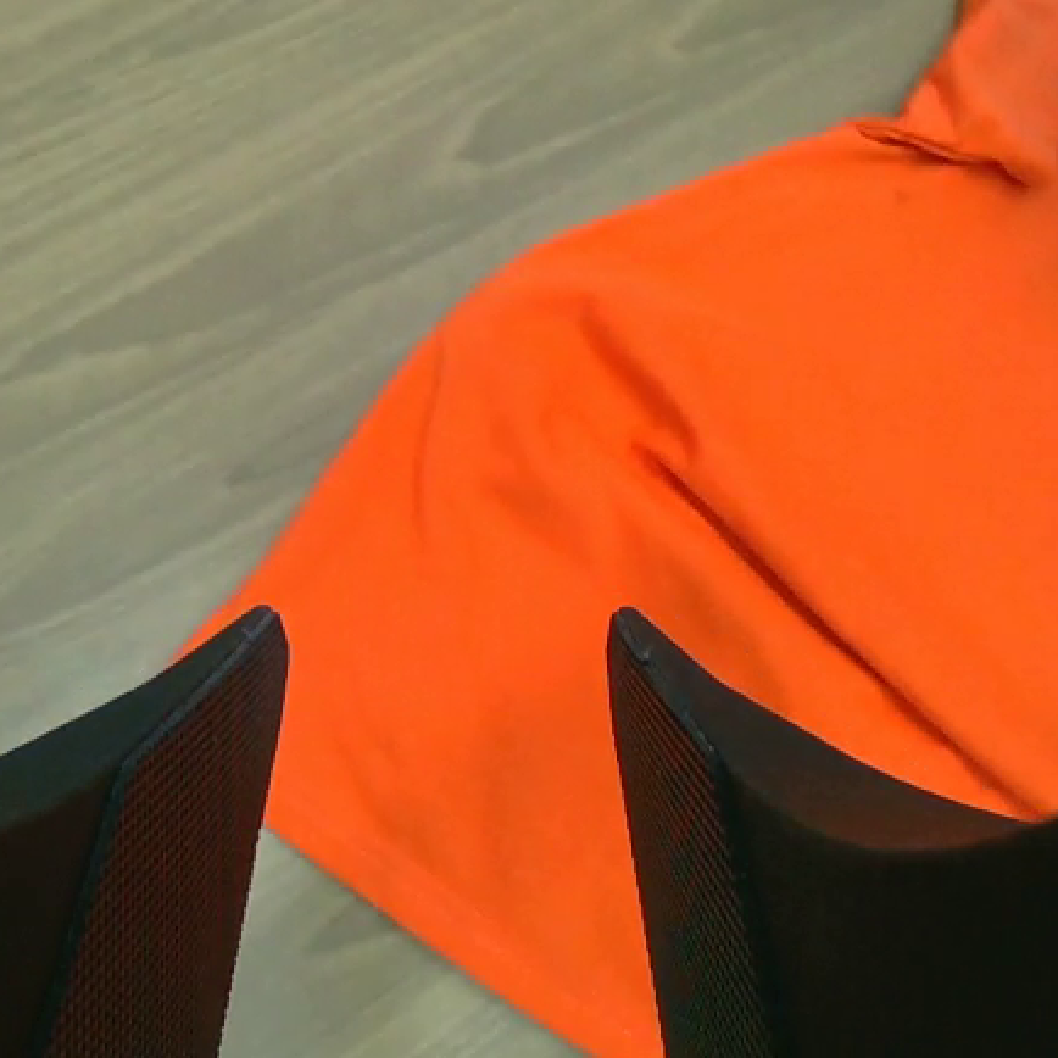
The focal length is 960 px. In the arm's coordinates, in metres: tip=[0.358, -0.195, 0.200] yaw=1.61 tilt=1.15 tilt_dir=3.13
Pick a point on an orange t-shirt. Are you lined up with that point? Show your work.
Orange t-shirt: at (883, 405)
Going straight down, the gripper lands at: (398, 709)
Offset right in the image ≈ 0.186 m
Offset up in the image ≈ 0.116 m
Image right, in the arm's axes = (cos(yaw), sin(yaw)) = (cos(1.61), sin(1.61)) = (-0.039, 0.999)
Image up, in the arm's axes = (-sin(yaw), cos(yaw)) = (-0.999, -0.039)
Move = offset right * image right + offset up * image up = 0.186 * (-0.039, 0.999) + 0.116 * (-0.999, -0.039) = (-0.123, 0.181) m
Target = tip + move = (0.358, -0.195) + (-0.123, 0.181) = (0.235, -0.014) m
Length of the move = sqrt((-0.123)^2 + 0.181^2) = 0.219 m
Lined up (within 0.02 m)? 0.219 >= 0.02, so no
